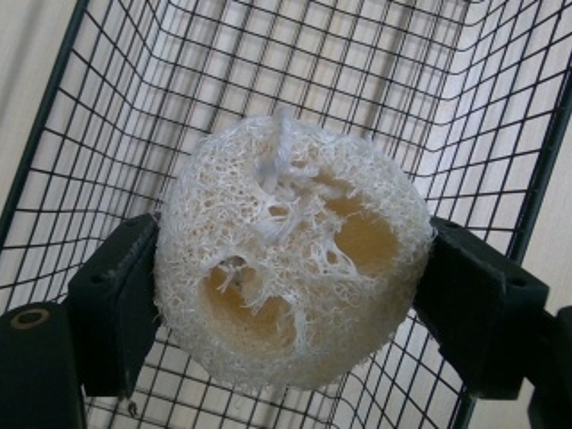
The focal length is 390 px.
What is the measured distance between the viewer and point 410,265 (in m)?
0.085

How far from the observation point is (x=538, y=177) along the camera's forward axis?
122mm

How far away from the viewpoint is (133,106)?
181 millimetres

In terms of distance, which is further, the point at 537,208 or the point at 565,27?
the point at 565,27

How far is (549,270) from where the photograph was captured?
209 millimetres

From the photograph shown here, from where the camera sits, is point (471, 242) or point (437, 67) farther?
point (437, 67)

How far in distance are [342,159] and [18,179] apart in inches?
3.72

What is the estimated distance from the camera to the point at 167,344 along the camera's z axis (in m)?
0.185

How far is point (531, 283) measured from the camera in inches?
2.77

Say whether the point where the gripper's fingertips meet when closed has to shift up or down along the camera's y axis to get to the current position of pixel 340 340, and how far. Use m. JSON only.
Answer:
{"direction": "down", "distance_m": 0.019}

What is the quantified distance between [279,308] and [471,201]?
15.7 centimetres

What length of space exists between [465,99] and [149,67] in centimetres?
15.8

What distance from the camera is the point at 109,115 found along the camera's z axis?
0.590 ft

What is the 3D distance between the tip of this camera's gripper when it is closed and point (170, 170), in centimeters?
9.4

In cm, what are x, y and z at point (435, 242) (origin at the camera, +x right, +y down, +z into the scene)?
(3.3, 0.6, 9.0)

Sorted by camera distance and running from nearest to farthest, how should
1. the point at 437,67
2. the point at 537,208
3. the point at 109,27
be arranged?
the point at 537,208, the point at 109,27, the point at 437,67

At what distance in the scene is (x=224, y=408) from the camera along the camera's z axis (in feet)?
0.620

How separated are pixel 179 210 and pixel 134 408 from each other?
14.1 centimetres

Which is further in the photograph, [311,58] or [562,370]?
[311,58]

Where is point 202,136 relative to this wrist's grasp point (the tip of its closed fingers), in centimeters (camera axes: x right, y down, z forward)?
(-4.0, -4.5, 7.2)

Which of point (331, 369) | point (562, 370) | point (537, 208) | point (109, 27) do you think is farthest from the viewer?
point (109, 27)

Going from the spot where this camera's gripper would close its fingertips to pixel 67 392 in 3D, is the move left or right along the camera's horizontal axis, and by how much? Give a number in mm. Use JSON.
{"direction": "left", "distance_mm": 28}

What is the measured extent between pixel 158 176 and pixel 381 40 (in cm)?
13.0

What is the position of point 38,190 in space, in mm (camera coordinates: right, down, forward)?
(-119, -12, 176)

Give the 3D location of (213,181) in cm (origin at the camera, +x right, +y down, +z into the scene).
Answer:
(-1.5, -0.7, 7.7)

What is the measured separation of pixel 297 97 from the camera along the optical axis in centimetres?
19.2

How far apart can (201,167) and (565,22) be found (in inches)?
8.87
